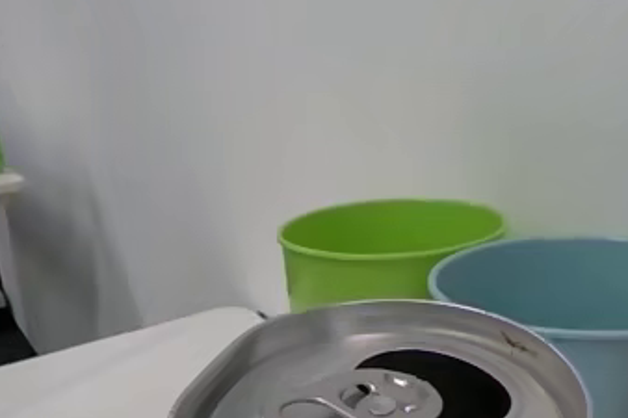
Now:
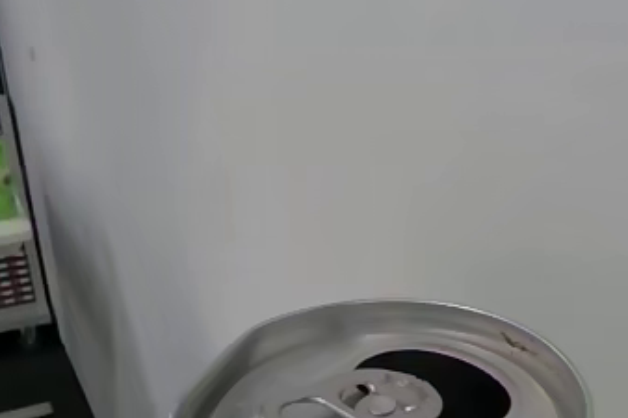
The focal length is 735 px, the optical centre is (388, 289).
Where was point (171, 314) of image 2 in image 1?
[179, 233]
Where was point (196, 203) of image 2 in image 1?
[215, 116]
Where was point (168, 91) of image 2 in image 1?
[186, 22]
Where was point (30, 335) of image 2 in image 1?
out of view
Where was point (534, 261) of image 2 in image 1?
[532, 60]
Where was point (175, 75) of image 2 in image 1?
[195, 5]
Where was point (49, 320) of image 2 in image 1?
[3, 304]
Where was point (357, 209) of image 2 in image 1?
[388, 67]
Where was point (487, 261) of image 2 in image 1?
[498, 72]
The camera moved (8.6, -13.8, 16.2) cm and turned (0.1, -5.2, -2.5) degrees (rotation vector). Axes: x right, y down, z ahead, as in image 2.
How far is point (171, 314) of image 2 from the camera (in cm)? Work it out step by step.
Match in image 1: (179, 233)
Lens distortion: small
Corrected for the turn = (179, 233) rotated by (-0.1, 5.2, 2.5) degrees = (252, 228)
Shift in y = 228 − 314 = -86 px
Pixels from centre = 228 − 289 = -61 px
Depth = (focal length × move down − pixels from centre × move ahead) / shift = (735 × (-13.8) − (-61) × 16.2) / (-86) = (-10143 − (-988.2)) / (-86) = -9154.8 / (-86) = 106.5 cm
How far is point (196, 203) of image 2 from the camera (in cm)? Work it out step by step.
Match in image 1: (215, 116)
Lens distortion: small
Corrected for the turn = (215, 116) rotated by (-0.1, 5.2, 2.5) degrees = (292, 114)
Shift in x = 292 − 196 = 96 px
Pixels from centre = 292 − 388 = -96 px
Depth = (focal length × move right − pixels from centre × move ahead) / shift = (735 × 8.6 − (-96) × 16.2) / 96 = (6321 − (-1555.2)) / 96 = 7876.2 / 96 = 82.0 cm
